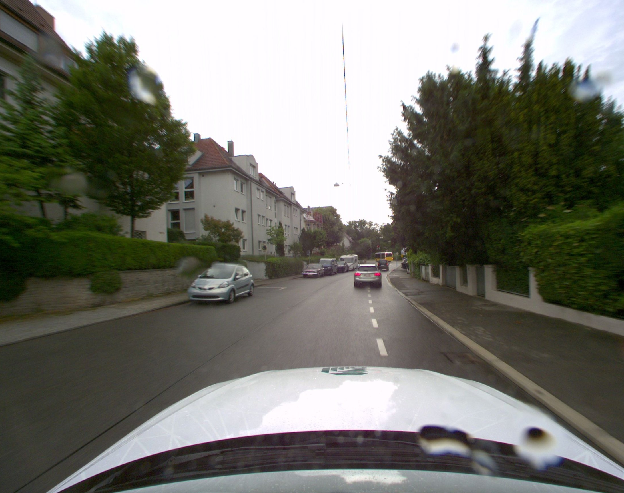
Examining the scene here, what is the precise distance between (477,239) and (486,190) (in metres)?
3.57

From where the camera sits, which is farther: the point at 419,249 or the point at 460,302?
the point at 419,249

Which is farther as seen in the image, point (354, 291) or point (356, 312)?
point (354, 291)

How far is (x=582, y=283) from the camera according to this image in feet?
15.9

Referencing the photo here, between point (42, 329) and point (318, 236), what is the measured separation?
3611cm

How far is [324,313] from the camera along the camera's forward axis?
8.45m

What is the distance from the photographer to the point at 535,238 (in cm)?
631

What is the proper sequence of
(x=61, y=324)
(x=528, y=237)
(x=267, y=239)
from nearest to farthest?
(x=528, y=237)
(x=61, y=324)
(x=267, y=239)

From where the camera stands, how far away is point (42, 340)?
614cm

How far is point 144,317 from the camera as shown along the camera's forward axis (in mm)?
8400

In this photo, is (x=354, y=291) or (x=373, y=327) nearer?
(x=373, y=327)

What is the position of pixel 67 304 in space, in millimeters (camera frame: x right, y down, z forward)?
(-7948, 1904, 9959)

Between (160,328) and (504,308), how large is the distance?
9.26m

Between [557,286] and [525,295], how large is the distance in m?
1.88

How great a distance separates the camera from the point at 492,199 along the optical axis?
7738 mm

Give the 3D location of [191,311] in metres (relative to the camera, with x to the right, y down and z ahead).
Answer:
(-3.88, 2.13, 9.47)

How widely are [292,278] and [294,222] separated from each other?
16.9 m

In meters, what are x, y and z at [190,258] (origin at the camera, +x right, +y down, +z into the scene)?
(-6.13, 0.66, 14.93)

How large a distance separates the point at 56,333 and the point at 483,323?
9.58 meters

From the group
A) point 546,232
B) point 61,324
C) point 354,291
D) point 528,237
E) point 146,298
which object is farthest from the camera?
point 354,291

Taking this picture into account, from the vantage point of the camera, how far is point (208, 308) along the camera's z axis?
34.2 feet

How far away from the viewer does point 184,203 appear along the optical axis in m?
27.1

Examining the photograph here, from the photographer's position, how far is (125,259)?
36.5 ft
